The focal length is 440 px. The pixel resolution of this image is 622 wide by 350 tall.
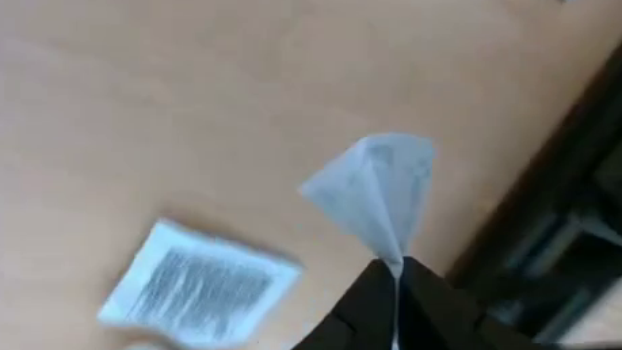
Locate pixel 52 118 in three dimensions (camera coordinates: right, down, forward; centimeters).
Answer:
(-7.2, -1.5, 12.8)

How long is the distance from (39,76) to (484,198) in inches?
6.27

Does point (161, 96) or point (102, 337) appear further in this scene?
point (102, 337)

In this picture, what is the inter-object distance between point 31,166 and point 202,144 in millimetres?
48

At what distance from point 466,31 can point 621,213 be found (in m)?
0.076

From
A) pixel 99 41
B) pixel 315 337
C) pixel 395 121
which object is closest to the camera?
pixel 315 337

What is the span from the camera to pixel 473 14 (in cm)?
13.8

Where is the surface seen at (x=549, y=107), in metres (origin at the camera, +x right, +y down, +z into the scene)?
(0.092, -0.026, 0.162)

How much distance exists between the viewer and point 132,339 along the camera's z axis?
182 mm

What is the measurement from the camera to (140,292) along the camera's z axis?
0.554ft

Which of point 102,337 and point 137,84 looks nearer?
point 137,84

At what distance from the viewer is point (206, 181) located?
5.89 inches

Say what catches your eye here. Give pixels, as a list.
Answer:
- thin white packet (376, 197)

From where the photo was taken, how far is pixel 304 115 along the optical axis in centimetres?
14.5

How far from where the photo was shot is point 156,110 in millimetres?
133

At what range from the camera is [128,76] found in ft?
0.416

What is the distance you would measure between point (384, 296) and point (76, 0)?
0.103 metres

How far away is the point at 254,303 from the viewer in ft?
0.612
